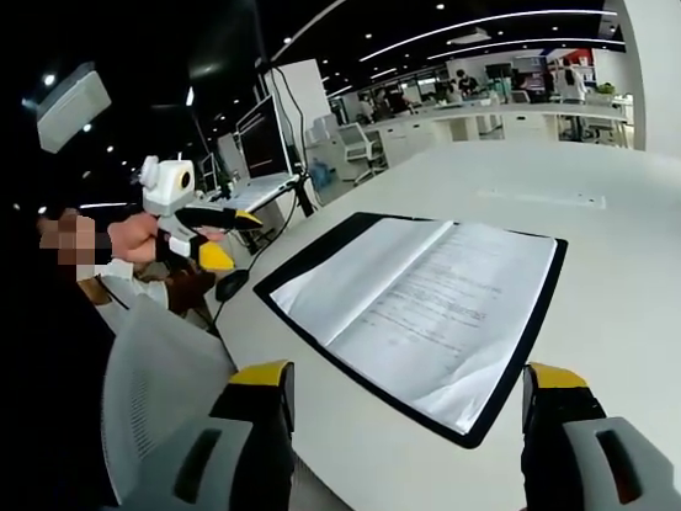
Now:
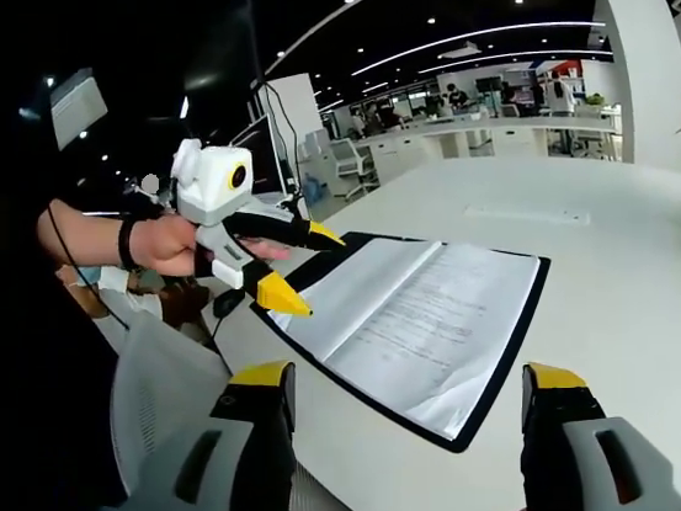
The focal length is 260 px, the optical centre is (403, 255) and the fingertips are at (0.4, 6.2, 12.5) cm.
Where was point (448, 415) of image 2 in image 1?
[461, 407]
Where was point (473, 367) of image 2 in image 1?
[487, 353]
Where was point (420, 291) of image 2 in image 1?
[431, 271]
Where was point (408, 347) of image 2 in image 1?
[417, 331]
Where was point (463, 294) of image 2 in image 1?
[477, 275]
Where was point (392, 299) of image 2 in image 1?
[400, 280]
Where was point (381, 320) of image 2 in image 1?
[388, 302]
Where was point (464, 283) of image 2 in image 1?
[478, 264]
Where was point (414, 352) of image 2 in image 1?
[424, 336]
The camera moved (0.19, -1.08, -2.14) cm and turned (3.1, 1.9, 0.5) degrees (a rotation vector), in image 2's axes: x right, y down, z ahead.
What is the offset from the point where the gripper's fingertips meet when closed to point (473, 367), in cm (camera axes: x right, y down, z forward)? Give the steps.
In image 1: (487, 353)
Lens distortion: small
With the camera's turn undone = (487, 353) rotated by (-3.1, -1.9, -0.5) degrees = (480, 368)
Shift in x = 480 − 473 = 7 px, too small to triangulate
Depth ≈ 24.2 cm
Right of the camera ≈ 7.1 cm
Down from the camera ≈ 11.4 cm
From the fingertips = (right, down, depth) − fingertips = (7.1, 11.4, 24.2) − (0.4, 6.2, 12.5) = (6.7, 5.2, 11.7) cm
Between the fingers? no
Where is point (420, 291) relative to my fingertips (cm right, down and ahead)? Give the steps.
In image 1: (431, 271)
Lens distortion: small
With the camera's turn undone = (431, 271) rotated by (-3.1, -1.9, -0.5) degrees = (423, 285)
Shift in y = 285 − 291 = -6 px, too small to triangulate
Depth ≈ 37.3 cm
Right of the camera = (x − centre x) × depth ÷ focal length = (420 − 403) × 37.3 ÷ 260 = 2.4 cm
Down from the camera = (y − centre y) × depth ÷ focal length = (291 − 255) × 37.3 ÷ 260 = 5.2 cm
From the fingertips = (right, down, depth) − fingertips = (2.4, 5.2, 37.3) − (0.4, 6.2, 12.5) = (2.0, -1.0, 24.8) cm
Between the fingers? no
